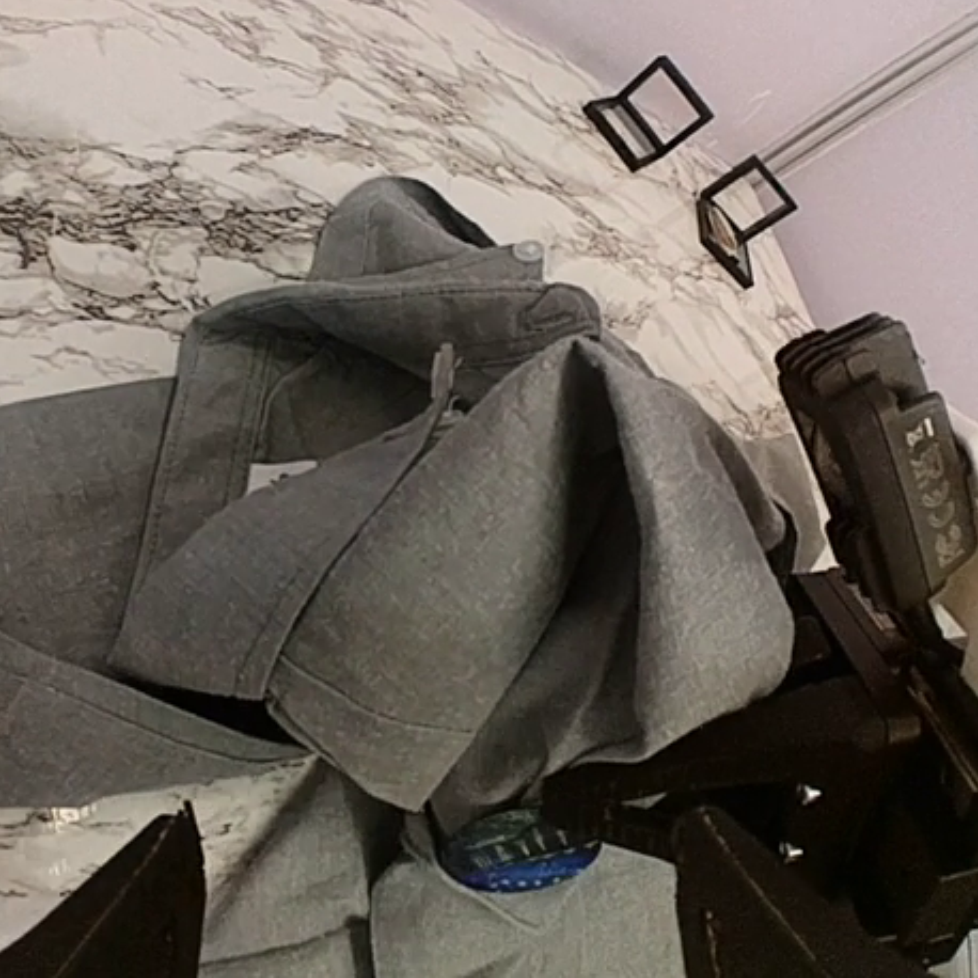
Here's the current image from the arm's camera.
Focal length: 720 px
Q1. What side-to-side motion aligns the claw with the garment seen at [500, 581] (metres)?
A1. Should be 0.013 m right.

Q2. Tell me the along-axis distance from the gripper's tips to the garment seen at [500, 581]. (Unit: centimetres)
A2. 6.1 cm or so.

